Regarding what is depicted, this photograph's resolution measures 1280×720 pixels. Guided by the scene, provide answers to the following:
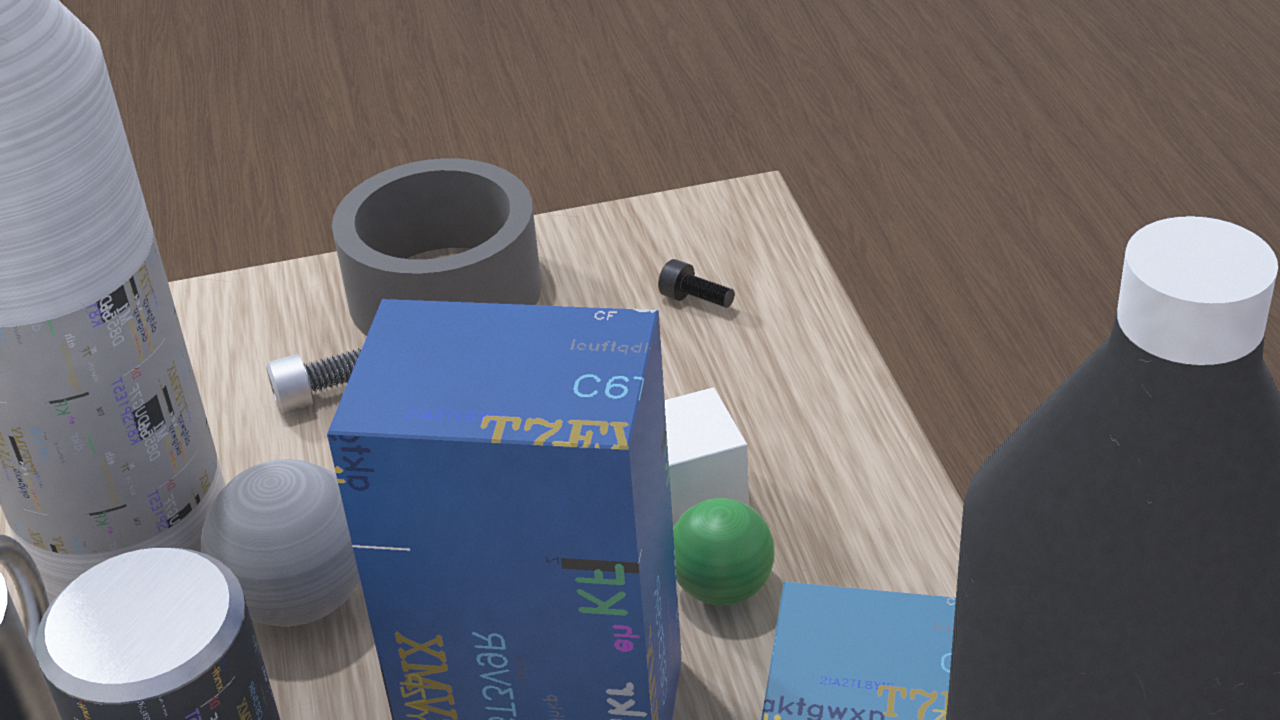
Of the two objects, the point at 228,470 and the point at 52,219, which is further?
the point at 228,470

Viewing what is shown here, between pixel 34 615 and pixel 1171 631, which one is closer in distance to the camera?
pixel 1171 631

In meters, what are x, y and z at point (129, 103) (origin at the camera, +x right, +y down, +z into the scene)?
(-0.696, -0.350, 2.410)

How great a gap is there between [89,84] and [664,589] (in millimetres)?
266

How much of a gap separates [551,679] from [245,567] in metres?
0.145

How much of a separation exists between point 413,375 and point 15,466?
20.4 centimetres

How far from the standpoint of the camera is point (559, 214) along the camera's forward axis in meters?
0.936

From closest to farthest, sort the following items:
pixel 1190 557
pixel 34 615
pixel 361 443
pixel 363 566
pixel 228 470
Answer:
pixel 1190 557, pixel 361 443, pixel 363 566, pixel 34 615, pixel 228 470

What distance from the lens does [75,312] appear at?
634 millimetres

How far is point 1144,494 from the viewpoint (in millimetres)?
373

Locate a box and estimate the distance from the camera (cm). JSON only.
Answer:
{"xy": [513, 510], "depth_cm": 55.5}

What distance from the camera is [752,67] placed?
93.97 inches

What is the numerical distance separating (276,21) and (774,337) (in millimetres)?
1884

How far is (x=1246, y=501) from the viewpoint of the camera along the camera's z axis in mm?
372

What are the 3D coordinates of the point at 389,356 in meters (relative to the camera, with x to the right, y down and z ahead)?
(-0.081, -0.001, 0.571)

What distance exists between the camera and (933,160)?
218.7 centimetres

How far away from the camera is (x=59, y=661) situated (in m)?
0.549

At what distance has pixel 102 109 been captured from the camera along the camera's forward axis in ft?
2.022
